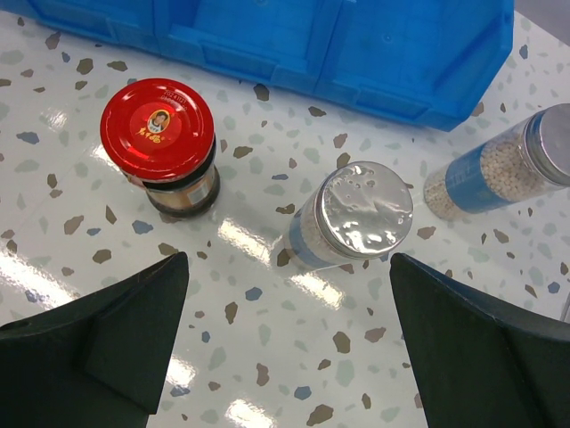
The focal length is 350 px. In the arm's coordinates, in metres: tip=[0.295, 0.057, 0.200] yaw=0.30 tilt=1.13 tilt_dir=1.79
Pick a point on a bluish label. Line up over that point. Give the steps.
Bluish label: pixel (469, 192)
Spot straight below the gripper: (258, 286)
Gap right in the picture ≈ 0.181 m
Gap up in the picture ≈ 0.080 m
Picture right, in the arm's axes = (cos(yaw), sin(yaw)) = (cos(0.30), sin(0.30)) = (0.955, 0.296)
Picture up, in the arm's axes = (-sin(yaw), cos(yaw)) = (-0.296, 0.955)
Move = gap right * picture right + gap up * picture up = 0.181 * (0.955, 0.296) + 0.080 * (-0.296, 0.955) = (0.149, 0.130) m
Goal = tip + move = (0.295, 0.057) + (0.149, 0.130) = (0.444, 0.187) m
Length of the move = sqrt(0.149^2 + 0.130^2) = 0.198 m
Lined up before moving (within 0.02 m)? 0.198 >= 0.02, so no
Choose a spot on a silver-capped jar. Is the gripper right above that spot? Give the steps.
Silver-capped jar: pixel (354, 218)
Spot straight below the gripper: (258, 286)
Gap right in the picture ≈ 0.044 m
Gap up in the picture ≈ 0.030 m
Picture right, in the arm's axes = (cos(yaw), sin(yaw)) = (cos(0.30), sin(0.30)) = (0.955, 0.296)
Picture up, in the arm's axes = (-sin(yaw), cos(yaw)) = (-0.296, 0.955)
Move = gap right * picture right + gap up * picture up = 0.044 * (0.955, 0.296) + 0.030 * (-0.296, 0.955) = (0.033, 0.042) m
Goal = tip + move = (0.295, 0.057) + (0.033, 0.042) = (0.328, 0.099) m
Length of the move = sqrt(0.033^2 + 0.042^2) = 0.053 m
Lined up (within 0.02 m)? 0.053 >= 0.02, so no
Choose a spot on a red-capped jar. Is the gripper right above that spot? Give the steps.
Red-capped jar: pixel (157, 122)
Spot straight below the gripper: (258, 286)
Gap right in the picture ≈ -0.071 m
Gap up in the picture ≈ 0.088 m
Picture right, in the arm's axes = (cos(yaw), sin(yaw)) = (cos(0.30), sin(0.30)) = (0.955, 0.296)
Picture up, in the arm's axes = (-sin(yaw), cos(yaw)) = (-0.296, 0.955)
Move = gap right * picture right + gap up * picture up = -0.071 * (0.955, 0.296) + 0.088 * (-0.296, 0.955) = (-0.094, 0.063) m
Goal = tip + move = (0.295, 0.057) + (-0.094, 0.063) = (0.201, 0.120) m
Length of the move = sqrt((-0.094)^2 + 0.063^2) = 0.113 m
Lined up (within 0.02 m)? 0.113 >= 0.02, so no
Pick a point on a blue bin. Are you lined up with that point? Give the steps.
Blue bin: pixel (411, 61)
Spot straight below the gripper: (258, 286)
Gap right in the picture ≈ 0.171 m
Gap up in the picture ≈ 0.258 m
Picture right, in the arm's axes = (cos(yaw), sin(yaw)) = (cos(0.30), sin(0.30)) = (0.955, 0.296)
Picture up, in the arm's axes = (-sin(yaw), cos(yaw)) = (-0.296, 0.955)
Move = gap right * picture right + gap up * picture up = 0.171 * (0.955, 0.296) + 0.258 * (-0.296, 0.955) = (0.087, 0.297) m
Goal = tip + move = (0.295, 0.057) + (0.087, 0.297) = (0.382, 0.354) m
Length of the move = sqrt(0.087^2 + 0.297^2) = 0.309 m
Lined up (within 0.02 m)? 0.309 >= 0.02, so no
